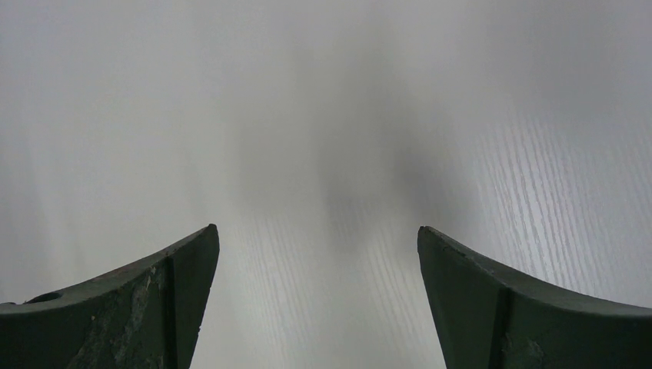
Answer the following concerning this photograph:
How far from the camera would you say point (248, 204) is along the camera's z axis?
0.258 metres

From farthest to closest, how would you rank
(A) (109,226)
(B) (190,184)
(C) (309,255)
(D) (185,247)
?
(A) (109,226) → (B) (190,184) → (C) (309,255) → (D) (185,247)

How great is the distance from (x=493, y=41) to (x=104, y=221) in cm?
35.3

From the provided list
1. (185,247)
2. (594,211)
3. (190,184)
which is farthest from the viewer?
(190,184)

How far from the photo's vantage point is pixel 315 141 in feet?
0.780

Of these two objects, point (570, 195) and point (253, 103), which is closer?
point (570, 195)

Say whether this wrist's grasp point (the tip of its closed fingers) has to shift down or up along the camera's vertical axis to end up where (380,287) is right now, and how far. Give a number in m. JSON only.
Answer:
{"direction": "down", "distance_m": 0.048}

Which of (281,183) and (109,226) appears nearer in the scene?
(281,183)

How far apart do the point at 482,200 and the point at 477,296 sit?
124 mm

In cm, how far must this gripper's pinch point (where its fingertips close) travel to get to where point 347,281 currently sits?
9.8

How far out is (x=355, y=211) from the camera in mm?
230

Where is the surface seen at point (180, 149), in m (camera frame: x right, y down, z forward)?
(-0.123, -0.031, 0.280)

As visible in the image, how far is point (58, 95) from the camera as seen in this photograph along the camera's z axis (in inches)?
13.04

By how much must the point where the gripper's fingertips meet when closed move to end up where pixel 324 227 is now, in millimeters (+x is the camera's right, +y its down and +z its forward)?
(3, 9, 89)

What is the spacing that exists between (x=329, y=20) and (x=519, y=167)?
0.157m

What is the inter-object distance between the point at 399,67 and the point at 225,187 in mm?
158

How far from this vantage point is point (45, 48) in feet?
1.101

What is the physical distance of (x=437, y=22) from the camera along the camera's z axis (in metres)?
0.207

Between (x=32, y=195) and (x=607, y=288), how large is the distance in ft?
1.642

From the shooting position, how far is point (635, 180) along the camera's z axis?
176 mm

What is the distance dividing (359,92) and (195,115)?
13.9 cm

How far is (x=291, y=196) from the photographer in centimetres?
24.6

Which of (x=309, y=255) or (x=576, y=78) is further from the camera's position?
(x=309, y=255)

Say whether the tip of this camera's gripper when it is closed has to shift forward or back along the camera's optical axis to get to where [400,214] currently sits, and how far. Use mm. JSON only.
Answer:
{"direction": "forward", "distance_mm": 70}

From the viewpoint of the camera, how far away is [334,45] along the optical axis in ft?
0.756

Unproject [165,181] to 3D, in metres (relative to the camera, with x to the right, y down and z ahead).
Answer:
(-0.139, -0.005, 0.287)

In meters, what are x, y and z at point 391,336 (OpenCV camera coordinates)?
(0.044, 0.101, 0.224)
